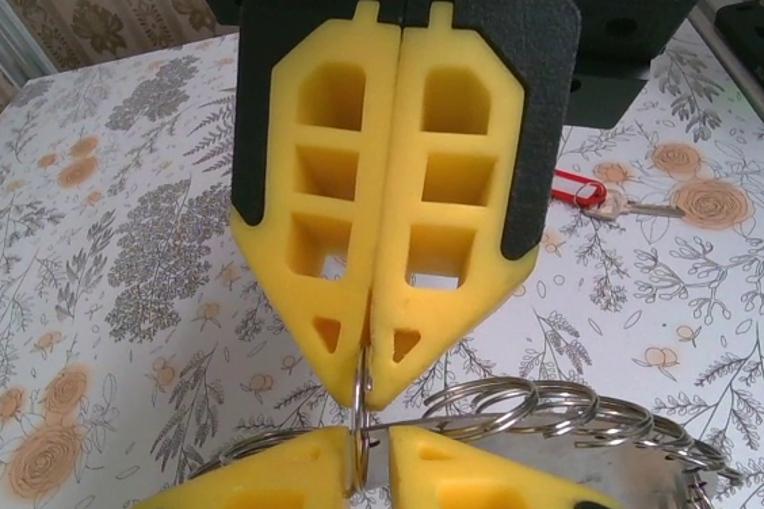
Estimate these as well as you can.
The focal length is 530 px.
Suppose the photo fades out column by column, beginning on the right. Is the metal key at x=617, y=205 gone before the middle of the picture? Answer: yes
Turned upside down by a half turn, would the image show the key tag at x=580, y=191 in its right half? Answer: no
Which half of a mirrored copy of this photo contains the key tag at x=580, y=191, right or left? Answer: left
I want a half-size crop that includes the metal key at x=617, y=205. Which half do I discard, left or right? Answer: left
